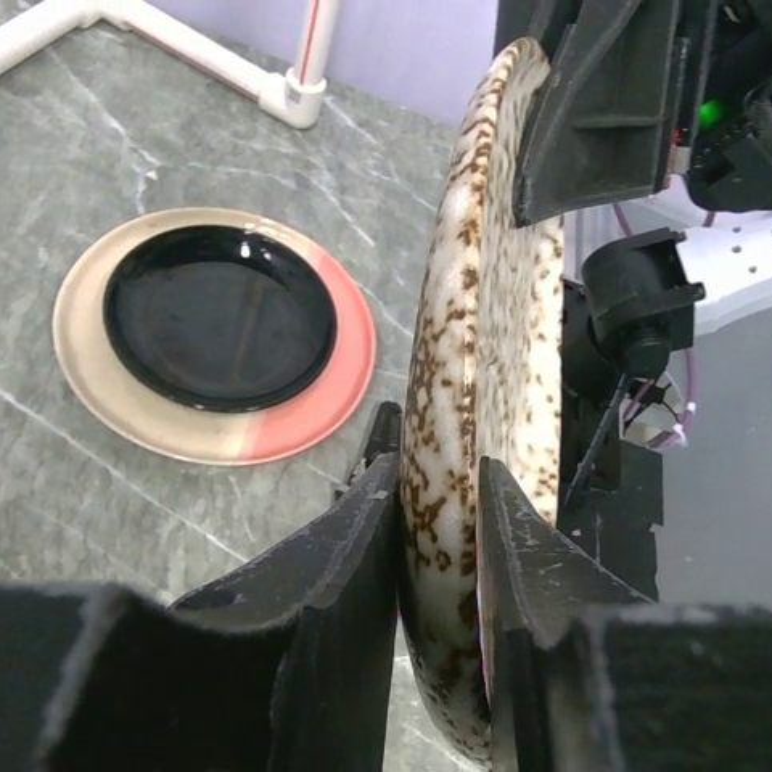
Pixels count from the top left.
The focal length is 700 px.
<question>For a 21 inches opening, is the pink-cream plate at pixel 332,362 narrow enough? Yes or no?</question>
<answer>Yes.</answer>
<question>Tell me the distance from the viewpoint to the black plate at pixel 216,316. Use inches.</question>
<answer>18.8 inches.</answer>
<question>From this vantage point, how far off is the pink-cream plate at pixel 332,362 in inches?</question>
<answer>19.6 inches.</answer>
